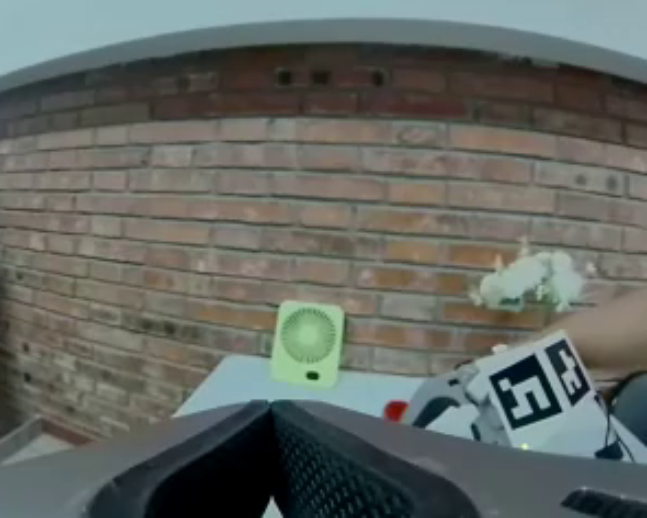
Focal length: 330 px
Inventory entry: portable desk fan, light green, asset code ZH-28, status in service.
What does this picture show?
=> A wide-angle view past dark gripper jaws shows a small green fan-like device on a white surface, with white flowers, a white object bearing black-and-white markers and part of a person's arm on the right, all in front of a brick wall.
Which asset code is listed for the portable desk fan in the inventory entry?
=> The listed asset code is ZH-28.
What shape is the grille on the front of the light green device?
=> Round
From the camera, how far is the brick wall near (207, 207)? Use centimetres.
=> 69.3
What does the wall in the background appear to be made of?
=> It appears to be made of bricks.
